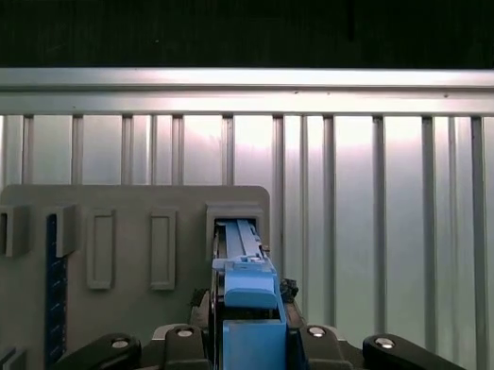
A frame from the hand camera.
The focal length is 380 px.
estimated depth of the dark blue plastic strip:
266 millimetres.
